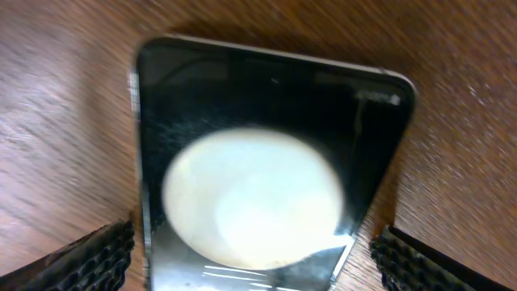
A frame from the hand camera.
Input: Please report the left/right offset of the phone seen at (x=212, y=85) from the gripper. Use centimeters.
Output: It's 1.2 cm left.
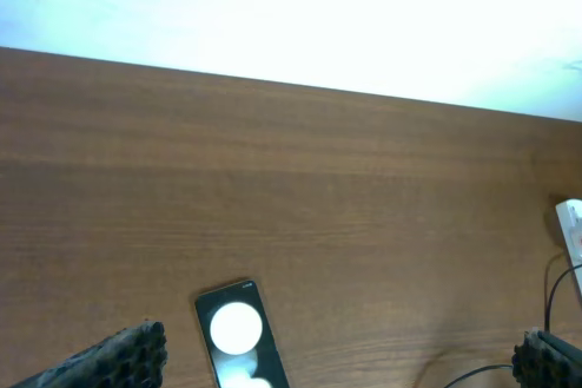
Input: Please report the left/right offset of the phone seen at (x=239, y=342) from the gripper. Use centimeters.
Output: It's 12.2 cm left.
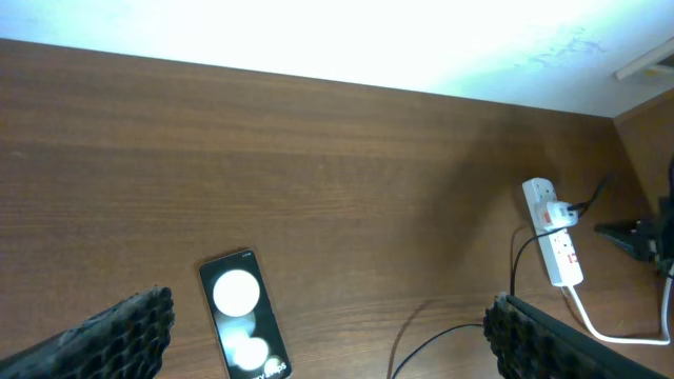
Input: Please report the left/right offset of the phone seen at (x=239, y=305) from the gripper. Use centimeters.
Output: It's 12.2 cm left.
